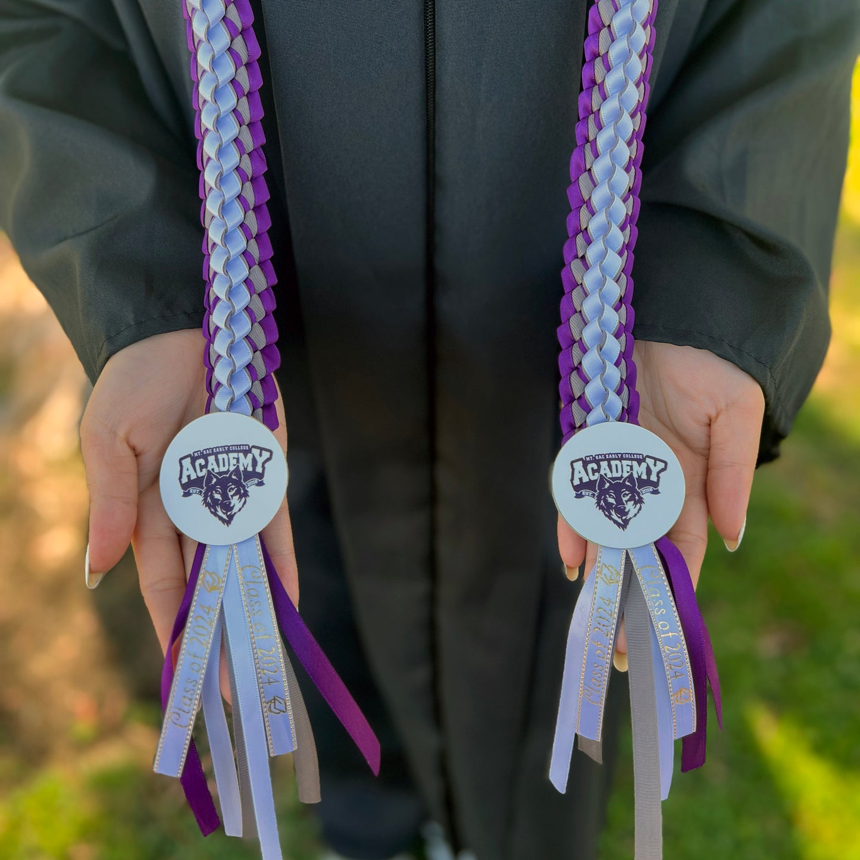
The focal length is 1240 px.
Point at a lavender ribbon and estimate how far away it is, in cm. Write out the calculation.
Position in the image: (599, 656)
Edges: (563, 790), (635, 548)
Span in the image = √((635 − 563)² + (790 − 548)²) = 252 px
True span ≈ 11.0 cm
Depth = focal length × true span ÷ span in the image = 1240 × 11.0 ÷ 252 = 54.1 cm
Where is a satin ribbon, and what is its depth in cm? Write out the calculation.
Position in the image: (255, 691)
Edges: (232, 546), (266, 858)
Span in the image = √((266 − 232)² + (858 − 546)²) = 314 px
True span ≈ 13.5 cm
Depth = focal length × true span ÷ span in the image = 1240 × 13.5 ÷ 314 = 53.3 cm
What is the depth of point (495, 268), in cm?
58.7
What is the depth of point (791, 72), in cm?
56.5
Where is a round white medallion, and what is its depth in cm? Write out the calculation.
Position in the image: (618, 485)
Edges: (556, 457), (679, 512)
Span in the image = √((679 − 556)² + (512 − 457)²) = 135 px
True span ≈ 5.9 cm
Depth = focal length × true span ÷ span in the image = 1240 × 5.9 ÷ 135 = 54.2 cm
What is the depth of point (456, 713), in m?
0.739
